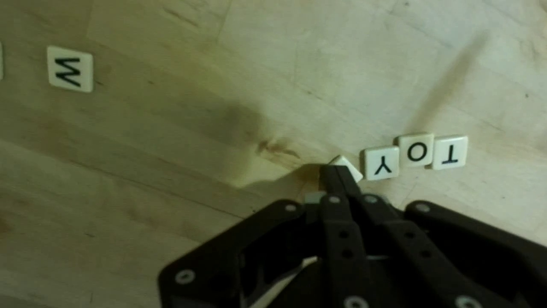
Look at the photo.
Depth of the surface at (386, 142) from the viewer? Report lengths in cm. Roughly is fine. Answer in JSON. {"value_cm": 17}
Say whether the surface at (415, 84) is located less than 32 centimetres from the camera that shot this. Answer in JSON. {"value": true}
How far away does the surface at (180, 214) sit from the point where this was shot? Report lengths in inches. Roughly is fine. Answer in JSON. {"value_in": 7}
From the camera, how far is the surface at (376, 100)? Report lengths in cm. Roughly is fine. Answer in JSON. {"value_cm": 16}
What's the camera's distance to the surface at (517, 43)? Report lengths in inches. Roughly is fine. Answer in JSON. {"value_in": 6}
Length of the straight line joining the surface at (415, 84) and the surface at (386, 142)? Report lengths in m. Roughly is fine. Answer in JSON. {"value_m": 0.03}
